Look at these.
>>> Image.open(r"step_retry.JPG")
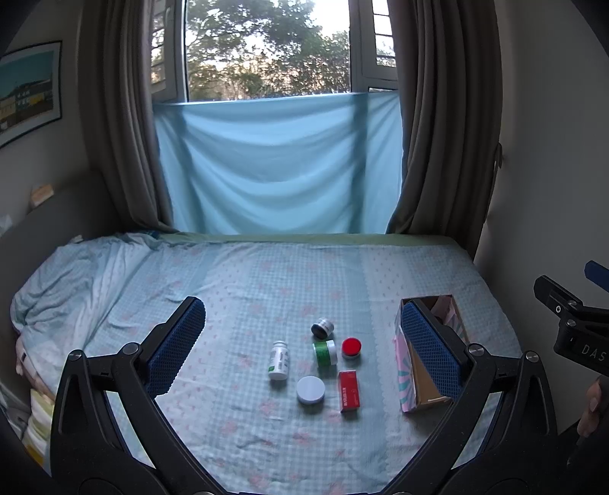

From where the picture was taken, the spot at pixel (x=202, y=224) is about 123.6 cm away.
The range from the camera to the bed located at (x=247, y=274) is 82.0 cm.
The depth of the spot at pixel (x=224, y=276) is 81.5 cm.
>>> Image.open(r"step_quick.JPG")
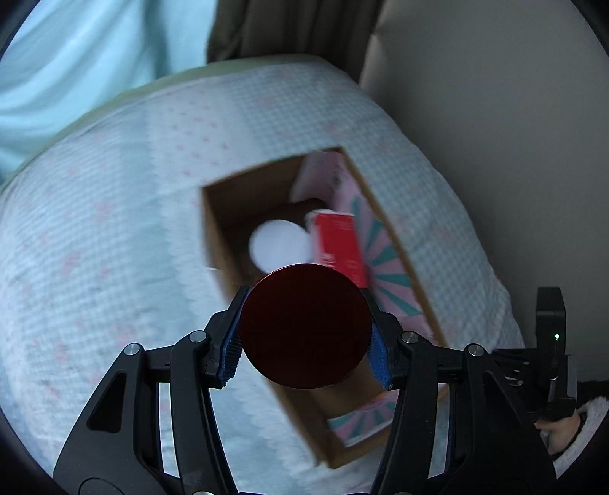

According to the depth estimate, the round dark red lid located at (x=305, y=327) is 9.9 cm from the camera.
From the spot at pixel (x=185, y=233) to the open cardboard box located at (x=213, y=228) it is 11.4 cm.
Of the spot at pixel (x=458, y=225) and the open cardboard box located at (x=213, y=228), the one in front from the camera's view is the open cardboard box located at (x=213, y=228).
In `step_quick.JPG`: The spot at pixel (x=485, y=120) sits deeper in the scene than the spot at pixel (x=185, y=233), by 9.1 cm.
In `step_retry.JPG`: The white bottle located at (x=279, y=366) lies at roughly 49.2 cm from the camera.
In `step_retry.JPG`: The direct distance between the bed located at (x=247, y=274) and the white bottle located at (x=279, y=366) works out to 39.5 cm.
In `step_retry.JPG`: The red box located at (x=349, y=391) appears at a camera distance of 43.5 cm.
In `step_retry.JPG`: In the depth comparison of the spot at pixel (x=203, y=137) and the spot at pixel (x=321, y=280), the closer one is the spot at pixel (x=321, y=280).
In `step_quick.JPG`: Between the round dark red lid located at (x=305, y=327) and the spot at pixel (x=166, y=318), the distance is 22.6 cm.
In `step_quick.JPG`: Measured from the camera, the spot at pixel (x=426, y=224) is 36.9 cm away.
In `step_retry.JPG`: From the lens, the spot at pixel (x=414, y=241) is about 94.0 cm away.
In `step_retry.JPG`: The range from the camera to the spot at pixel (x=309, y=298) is 72.0 cm.
